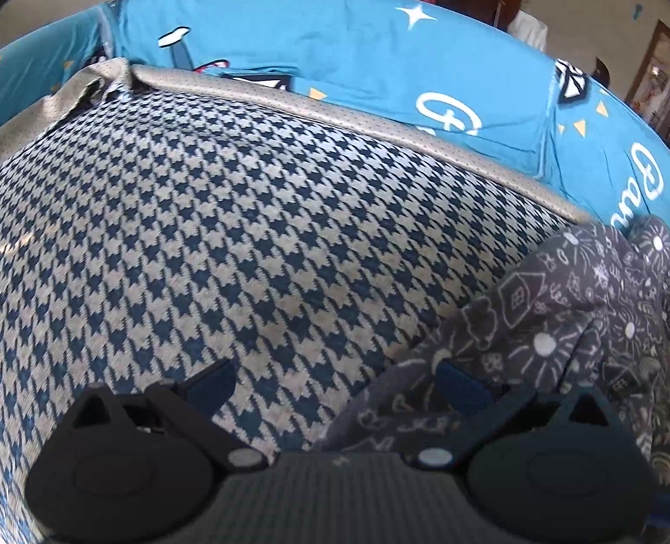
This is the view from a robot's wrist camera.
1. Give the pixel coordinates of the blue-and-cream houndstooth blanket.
x=212, y=231
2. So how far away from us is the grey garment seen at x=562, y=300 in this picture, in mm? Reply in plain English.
Depth: 206 millimetres.
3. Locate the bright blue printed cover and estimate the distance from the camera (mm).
x=376, y=67, 319 millimetres
